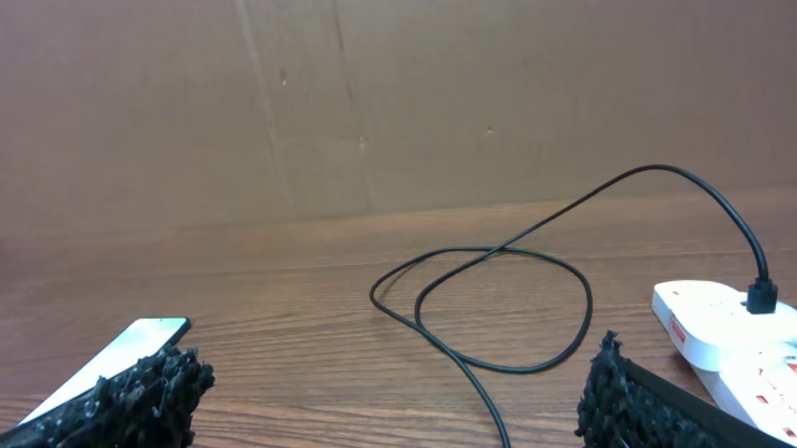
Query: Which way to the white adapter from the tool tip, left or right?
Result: right
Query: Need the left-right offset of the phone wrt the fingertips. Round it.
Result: 0.27 m to the left
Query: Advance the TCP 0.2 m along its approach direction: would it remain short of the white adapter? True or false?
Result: false
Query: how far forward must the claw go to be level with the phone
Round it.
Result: 0.27 m
